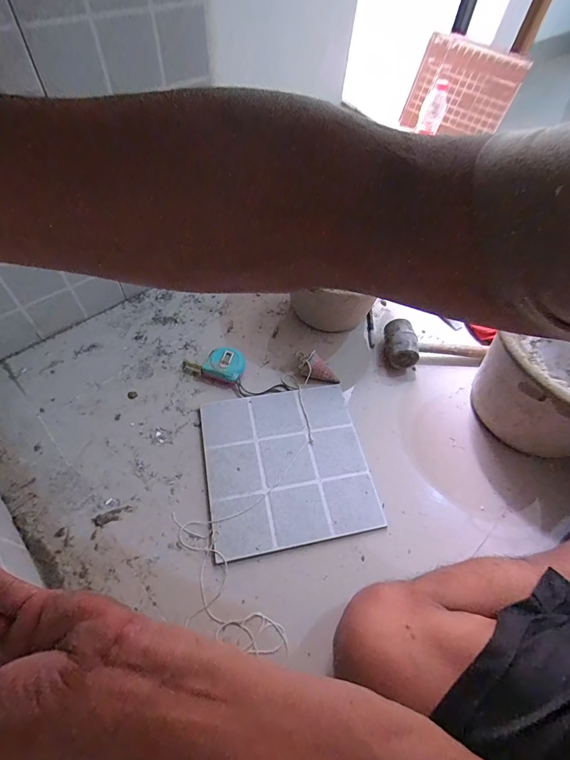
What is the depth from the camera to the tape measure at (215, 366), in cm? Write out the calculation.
Edges: (183, 360), (240, 377)
Actual size across the view ~ 10.8 cm
Size in pixels = sqrt((240 - 183)**2 + (377 - 360)**2) = 59 px
Focal length ~ 370 px
Distance = focal length * actual size / size in pixels = 370 * 10.8 / 59 = 67.7 cm
